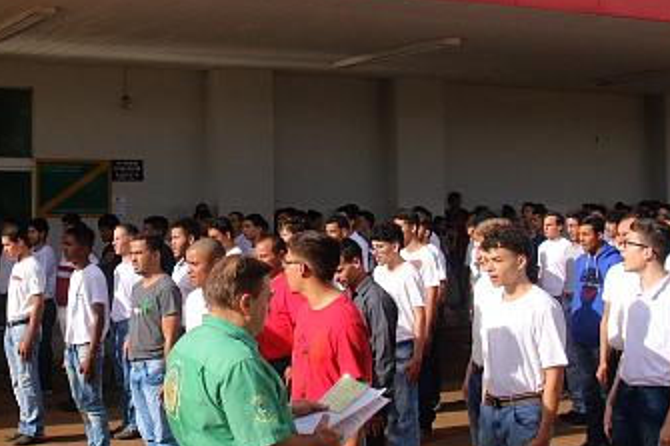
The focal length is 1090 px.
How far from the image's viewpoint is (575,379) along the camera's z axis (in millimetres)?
9479

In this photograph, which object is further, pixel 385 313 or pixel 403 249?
pixel 403 249

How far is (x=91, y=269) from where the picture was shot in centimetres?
803

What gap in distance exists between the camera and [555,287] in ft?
35.4

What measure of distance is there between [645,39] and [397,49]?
3.04 m

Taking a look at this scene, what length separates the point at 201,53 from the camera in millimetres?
14369

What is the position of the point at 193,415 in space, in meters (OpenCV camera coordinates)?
(-0.45, 0.61, 3.45)

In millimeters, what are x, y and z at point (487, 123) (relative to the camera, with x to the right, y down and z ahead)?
(2562, -1718, 19010)

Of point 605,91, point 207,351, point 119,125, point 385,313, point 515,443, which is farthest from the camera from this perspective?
point 605,91

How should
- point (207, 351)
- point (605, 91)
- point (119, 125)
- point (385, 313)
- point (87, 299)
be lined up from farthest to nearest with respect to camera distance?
point (605, 91)
point (119, 125)
point (87, 299)
point (385, 313)
point (207, 351)

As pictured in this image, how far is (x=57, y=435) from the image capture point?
30.0ft

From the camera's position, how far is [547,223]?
36.0 ft

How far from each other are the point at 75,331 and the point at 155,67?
8.36 m

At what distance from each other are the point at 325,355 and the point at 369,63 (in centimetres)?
1134

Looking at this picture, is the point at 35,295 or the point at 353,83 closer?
the point at 35,295

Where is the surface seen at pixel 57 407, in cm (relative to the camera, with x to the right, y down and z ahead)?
(-271, 180, 1046)

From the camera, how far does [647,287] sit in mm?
5775

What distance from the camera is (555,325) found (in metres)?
5.11

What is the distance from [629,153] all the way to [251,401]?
1833 centimetres

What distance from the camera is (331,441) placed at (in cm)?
353

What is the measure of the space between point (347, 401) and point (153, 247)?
11.5ft

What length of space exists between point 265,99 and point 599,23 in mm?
5293
